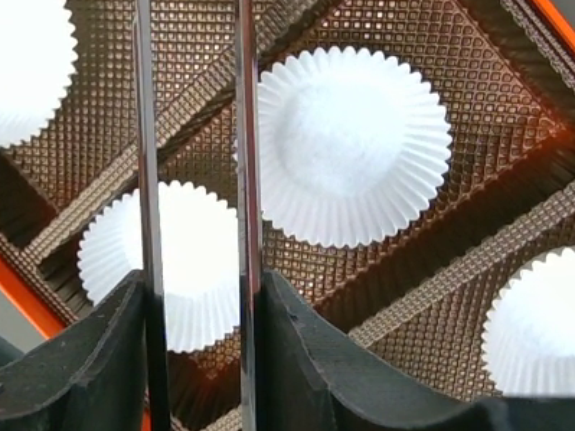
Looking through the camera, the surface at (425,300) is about 20.3cm away.
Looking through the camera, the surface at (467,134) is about 22.0cm away.
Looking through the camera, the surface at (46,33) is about 20.5cm away.
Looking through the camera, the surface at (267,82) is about 19.7cm away.
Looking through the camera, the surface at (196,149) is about 22.6cm away.
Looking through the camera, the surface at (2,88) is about 21.9cm away.
